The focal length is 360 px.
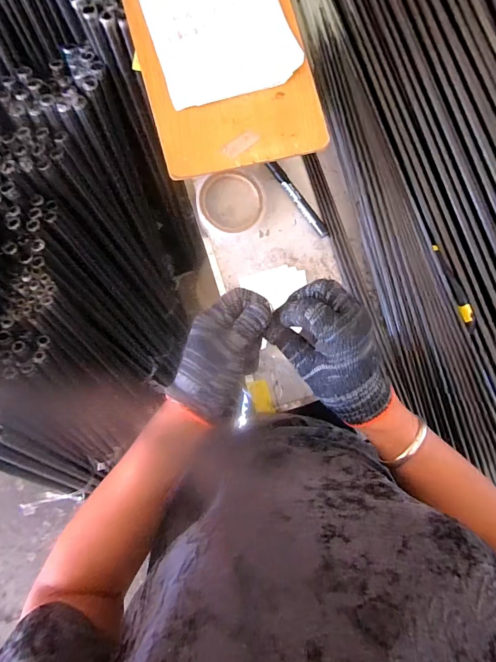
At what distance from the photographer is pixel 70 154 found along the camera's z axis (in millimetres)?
604

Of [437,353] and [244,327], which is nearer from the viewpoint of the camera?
[244,327]

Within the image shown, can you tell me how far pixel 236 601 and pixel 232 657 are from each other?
0.024 m

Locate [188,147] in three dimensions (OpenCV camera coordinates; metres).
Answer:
(-0.067, -0.206, 0.403)

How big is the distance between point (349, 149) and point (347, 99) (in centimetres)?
7.0

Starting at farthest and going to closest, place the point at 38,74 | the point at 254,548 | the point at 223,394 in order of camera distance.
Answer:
the point at 38,74, the point at 223,394, the point at 254,548

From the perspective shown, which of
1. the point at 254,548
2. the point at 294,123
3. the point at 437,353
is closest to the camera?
the point at 254,548

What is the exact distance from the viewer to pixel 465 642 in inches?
7.25

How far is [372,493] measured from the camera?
28.6 cm

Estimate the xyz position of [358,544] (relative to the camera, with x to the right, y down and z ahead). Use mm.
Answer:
(72, 138, 231)

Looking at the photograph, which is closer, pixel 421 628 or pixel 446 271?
pixel 421 628

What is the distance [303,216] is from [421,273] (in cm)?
18.8

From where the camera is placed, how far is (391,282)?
51.5 cm

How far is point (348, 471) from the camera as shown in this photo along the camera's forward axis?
0.326 m

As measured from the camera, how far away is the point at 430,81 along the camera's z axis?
521mm

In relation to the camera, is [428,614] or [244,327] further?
[244,327]

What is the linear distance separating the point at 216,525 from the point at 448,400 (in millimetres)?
404

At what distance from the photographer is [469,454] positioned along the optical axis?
50.1cm

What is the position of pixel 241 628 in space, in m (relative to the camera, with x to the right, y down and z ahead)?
(-0.003, 0.160, 0.192)

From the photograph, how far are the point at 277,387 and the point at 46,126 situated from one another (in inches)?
22.18

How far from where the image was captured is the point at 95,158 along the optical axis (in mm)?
637

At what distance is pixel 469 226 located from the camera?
1.698 feet

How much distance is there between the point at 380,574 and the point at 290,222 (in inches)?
17.31
